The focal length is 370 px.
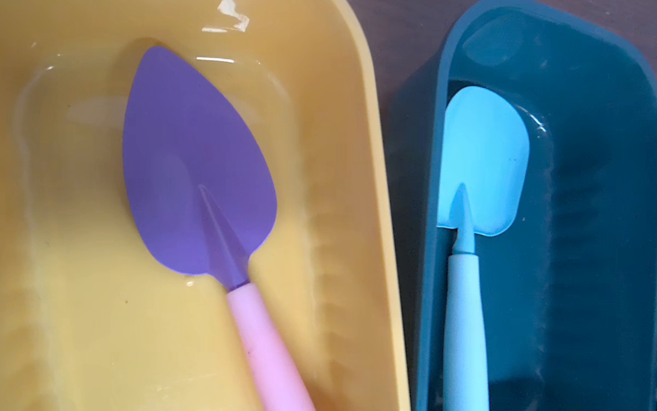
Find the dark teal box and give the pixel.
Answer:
[655,164]

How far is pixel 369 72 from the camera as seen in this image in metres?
0.159

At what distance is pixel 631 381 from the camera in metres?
0.235

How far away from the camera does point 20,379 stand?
5.58 inches

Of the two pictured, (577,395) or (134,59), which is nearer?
(134,59)

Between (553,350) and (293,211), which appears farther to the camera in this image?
(553,350)

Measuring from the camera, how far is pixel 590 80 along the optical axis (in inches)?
10.00

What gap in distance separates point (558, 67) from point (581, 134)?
53 mm

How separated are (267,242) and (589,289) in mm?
215

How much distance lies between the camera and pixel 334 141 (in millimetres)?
182

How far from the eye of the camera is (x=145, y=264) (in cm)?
17.6

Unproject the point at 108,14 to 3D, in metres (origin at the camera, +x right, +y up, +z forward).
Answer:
(-0.098, 0.079, 0.154)

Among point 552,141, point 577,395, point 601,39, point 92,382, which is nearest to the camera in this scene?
point 92,382

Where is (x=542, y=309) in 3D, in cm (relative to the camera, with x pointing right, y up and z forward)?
(15.3, -7.2, 28.5)

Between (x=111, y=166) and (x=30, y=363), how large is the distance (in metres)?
0.093

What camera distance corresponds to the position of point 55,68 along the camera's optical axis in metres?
0.162

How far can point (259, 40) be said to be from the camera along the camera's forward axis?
0.190 metres

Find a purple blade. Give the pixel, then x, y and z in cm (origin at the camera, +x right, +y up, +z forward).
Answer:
[196,164], at (-6.7, 1.9, 17.8)

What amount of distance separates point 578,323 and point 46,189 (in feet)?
1.073
